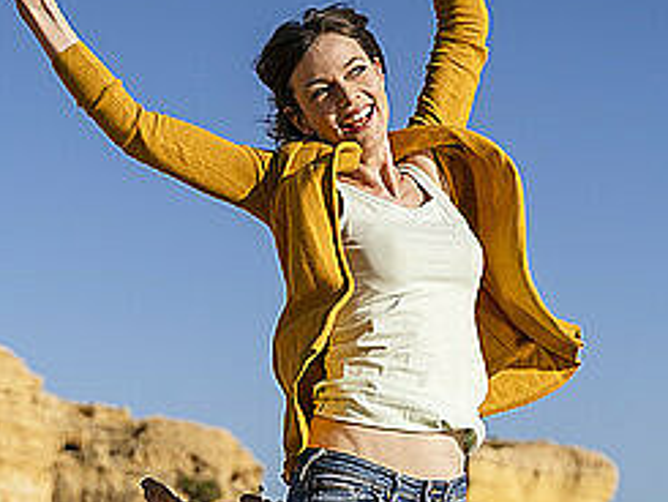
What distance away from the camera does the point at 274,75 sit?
3.01m

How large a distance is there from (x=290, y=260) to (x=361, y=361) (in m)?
0.24

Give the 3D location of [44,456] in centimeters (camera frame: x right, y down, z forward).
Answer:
(-637, 453, 3074)

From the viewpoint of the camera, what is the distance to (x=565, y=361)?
9.78ft

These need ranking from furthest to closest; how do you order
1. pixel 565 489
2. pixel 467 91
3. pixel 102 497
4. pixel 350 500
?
1. pixel 565 489
2. pixel 102 497
3. pixel 467 91
4. pixel 350 500

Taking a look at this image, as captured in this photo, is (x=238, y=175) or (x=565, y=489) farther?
(x=565, y=489)

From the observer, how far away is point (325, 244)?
2635mm

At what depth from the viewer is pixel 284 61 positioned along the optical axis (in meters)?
2.97

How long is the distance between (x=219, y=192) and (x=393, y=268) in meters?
0.37

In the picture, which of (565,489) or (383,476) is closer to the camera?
(383,476)

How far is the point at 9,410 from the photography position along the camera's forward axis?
29715mm

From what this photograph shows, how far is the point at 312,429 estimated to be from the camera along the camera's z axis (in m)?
2.67

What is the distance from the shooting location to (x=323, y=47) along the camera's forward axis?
2909 millimetres

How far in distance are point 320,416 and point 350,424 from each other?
6cm

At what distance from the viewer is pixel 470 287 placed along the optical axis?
2.82 m

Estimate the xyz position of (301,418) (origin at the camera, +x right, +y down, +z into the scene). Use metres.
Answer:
(-0.06, 0.32, 2.65)

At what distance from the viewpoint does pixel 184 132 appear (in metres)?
2.73

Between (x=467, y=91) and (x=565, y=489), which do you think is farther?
(x=565, y=489)

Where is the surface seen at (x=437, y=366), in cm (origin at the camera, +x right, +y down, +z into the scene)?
(20, 22, 270)

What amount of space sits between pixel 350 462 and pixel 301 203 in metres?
0.49

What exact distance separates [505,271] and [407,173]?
290 millimetres

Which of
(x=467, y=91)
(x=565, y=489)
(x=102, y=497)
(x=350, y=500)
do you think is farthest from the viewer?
(x=565, y=489)

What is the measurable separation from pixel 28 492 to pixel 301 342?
93.8ft
